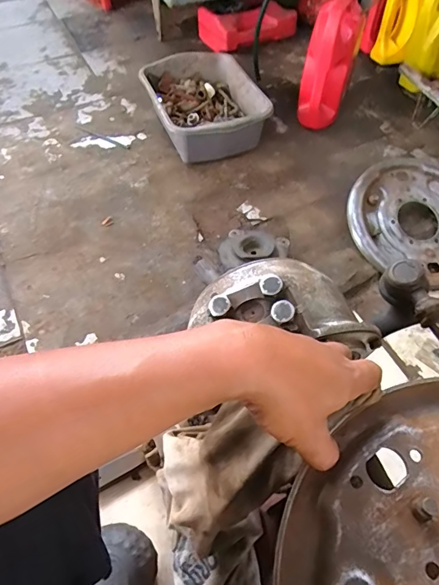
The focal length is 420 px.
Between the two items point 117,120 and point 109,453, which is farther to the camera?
point 117,120

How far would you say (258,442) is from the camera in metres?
0.348

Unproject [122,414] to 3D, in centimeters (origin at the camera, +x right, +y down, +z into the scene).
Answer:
(-5.3, 6.6, 23.1)

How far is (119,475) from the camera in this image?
62.1cm

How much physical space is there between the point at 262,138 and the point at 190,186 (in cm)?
24.3

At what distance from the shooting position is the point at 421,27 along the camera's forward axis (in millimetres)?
1020

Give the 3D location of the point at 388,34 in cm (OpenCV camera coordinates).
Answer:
(44.0, -67.4, 110.9)

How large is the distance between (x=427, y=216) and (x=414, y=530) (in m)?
0.759

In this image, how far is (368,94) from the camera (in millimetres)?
1151

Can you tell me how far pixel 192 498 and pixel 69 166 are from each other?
82.6 centimetres

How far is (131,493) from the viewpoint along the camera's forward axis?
0.625 metres

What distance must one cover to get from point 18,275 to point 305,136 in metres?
0.734

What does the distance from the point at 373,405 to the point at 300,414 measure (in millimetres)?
111

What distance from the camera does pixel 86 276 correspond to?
2.723 feet

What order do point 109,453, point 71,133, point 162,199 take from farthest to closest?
1. point 71,133
2. point 162,199
3. point 109,453

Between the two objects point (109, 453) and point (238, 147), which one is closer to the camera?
point (109, 453)

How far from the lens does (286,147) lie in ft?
3.410

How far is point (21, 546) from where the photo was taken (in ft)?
0.840

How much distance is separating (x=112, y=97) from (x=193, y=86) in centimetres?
23.9

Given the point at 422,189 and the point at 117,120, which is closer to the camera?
the point at 422,189

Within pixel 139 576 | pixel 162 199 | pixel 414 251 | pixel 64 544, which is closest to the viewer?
pixel 64 544

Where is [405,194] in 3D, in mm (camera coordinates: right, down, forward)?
(388, -204, 883)

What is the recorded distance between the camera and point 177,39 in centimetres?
127.0
